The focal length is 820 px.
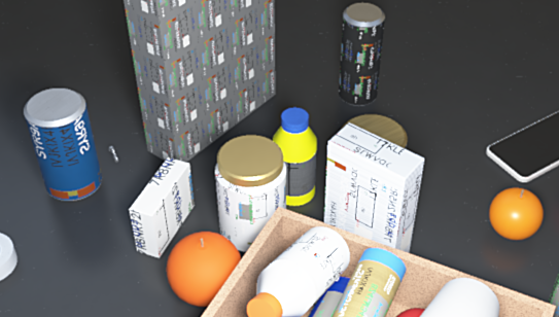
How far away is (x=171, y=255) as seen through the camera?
0.841 metres

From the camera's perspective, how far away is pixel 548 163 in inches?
39.93

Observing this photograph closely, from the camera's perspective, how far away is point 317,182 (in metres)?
1.002

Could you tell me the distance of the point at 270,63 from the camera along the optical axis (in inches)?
42.66

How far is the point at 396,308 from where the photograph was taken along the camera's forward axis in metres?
0.857

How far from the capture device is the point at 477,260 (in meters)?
0.908

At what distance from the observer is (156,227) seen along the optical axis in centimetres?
88.8

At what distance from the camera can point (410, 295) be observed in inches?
33.24

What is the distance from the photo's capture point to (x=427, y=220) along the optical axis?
954 millimetres
